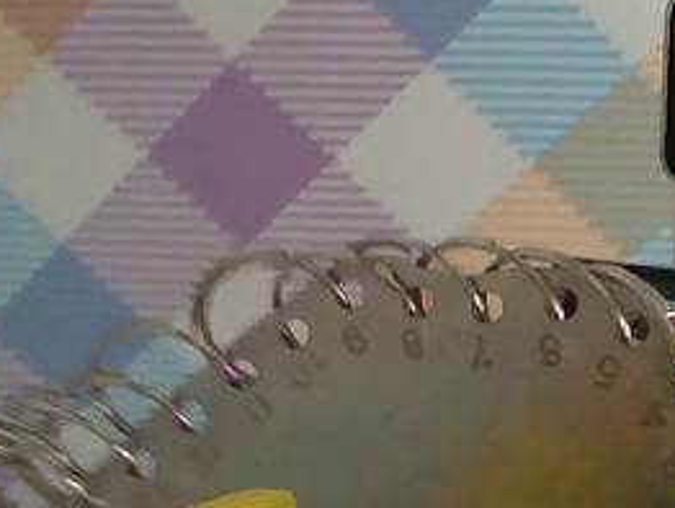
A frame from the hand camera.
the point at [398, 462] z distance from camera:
0.13 metres
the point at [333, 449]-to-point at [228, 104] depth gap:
0.52 metres
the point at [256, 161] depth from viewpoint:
0.66 metres
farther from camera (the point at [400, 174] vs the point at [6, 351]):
the point at [6, 351]
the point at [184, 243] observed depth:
0.69 metres
